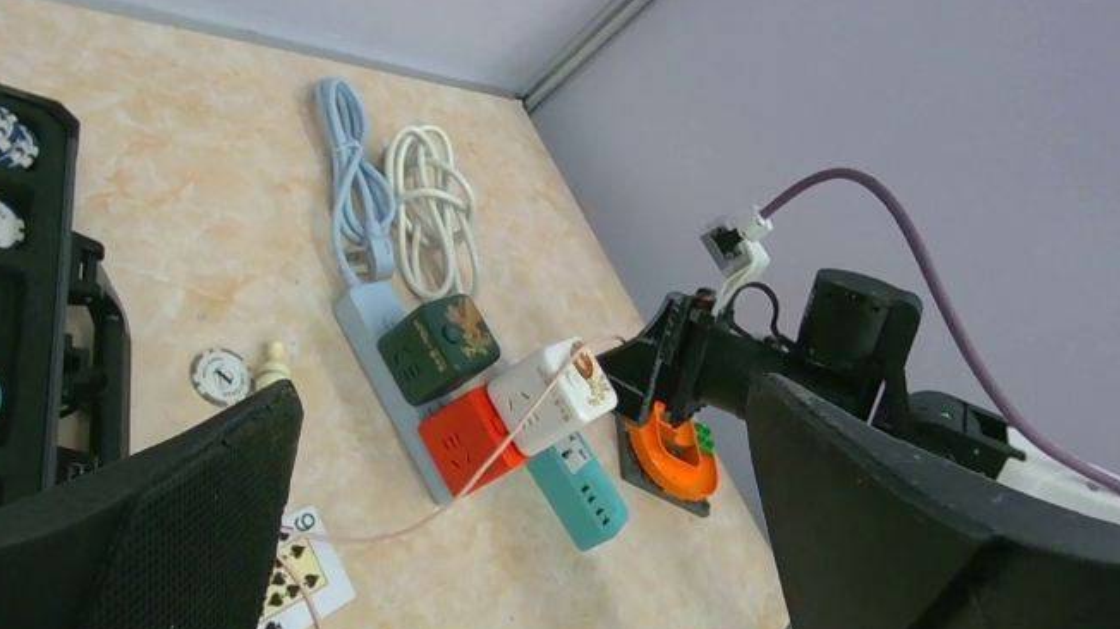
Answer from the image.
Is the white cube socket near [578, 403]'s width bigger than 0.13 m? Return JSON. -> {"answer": false}
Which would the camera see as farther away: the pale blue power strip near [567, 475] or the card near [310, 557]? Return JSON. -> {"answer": "pale blue power strip"}
